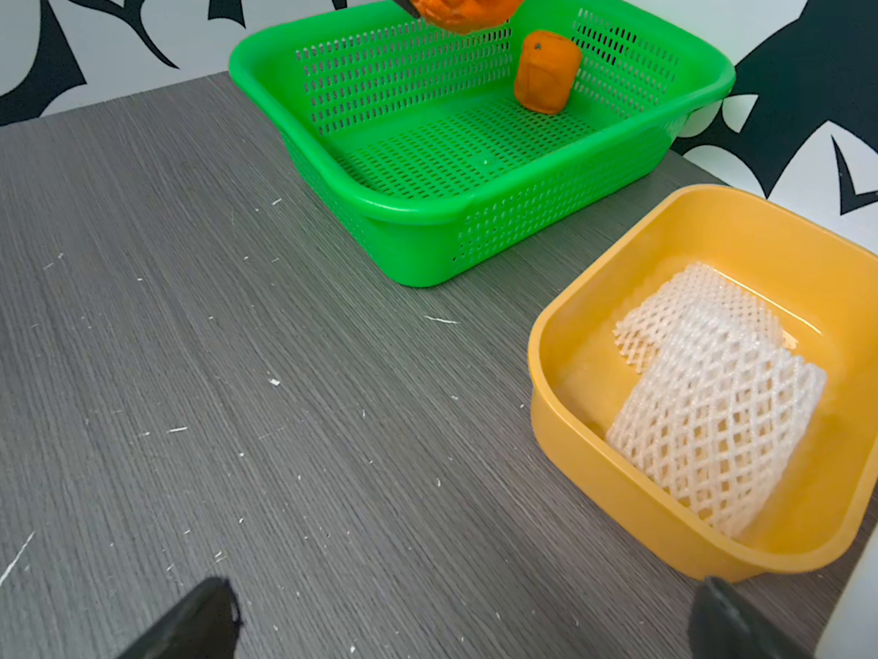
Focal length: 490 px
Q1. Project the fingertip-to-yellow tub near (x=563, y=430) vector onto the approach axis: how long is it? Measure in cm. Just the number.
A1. 12.7

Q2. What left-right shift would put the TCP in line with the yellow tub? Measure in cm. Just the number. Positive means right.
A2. 4.3

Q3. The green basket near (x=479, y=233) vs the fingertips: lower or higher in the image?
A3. higher

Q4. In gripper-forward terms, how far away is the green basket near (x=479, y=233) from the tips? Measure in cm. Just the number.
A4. 25.8

